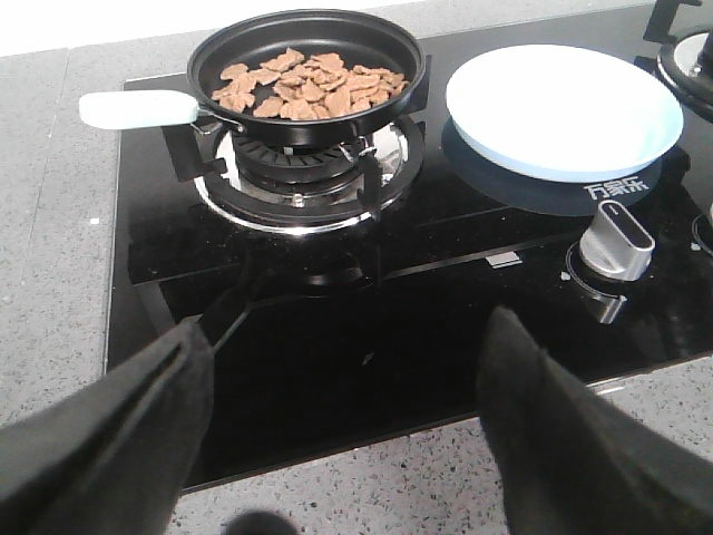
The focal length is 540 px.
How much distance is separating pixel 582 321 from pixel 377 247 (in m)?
0.136

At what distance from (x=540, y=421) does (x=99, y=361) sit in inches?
11.75

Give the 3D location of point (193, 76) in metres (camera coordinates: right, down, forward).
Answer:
(-0.112, -0.114, 0.375)

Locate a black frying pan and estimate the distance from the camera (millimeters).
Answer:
(212, 60), 405 millimeters

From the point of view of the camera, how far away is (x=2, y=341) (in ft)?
1.097

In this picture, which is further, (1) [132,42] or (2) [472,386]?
(1) [132,42]

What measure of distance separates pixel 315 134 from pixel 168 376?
0.860ft

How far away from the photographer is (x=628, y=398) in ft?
0.969

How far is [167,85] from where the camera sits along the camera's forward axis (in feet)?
1.755

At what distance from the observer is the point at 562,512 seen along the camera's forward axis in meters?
0.082

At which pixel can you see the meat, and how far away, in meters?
[312,86], 0.381 meters

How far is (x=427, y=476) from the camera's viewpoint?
10.63 inches

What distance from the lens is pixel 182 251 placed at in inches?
14.93

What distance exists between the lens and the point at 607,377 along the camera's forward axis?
0.303 meters

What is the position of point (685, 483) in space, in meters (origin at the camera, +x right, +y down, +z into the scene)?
(0.038, 0.028, 0.064)

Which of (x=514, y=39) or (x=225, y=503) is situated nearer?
(x=225, y=503)

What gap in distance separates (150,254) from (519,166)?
270 millimetres

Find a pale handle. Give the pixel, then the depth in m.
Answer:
[136, 106], 0.295 m

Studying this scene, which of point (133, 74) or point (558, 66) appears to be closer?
point (558, 66)

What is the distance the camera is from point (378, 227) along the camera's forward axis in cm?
38.8
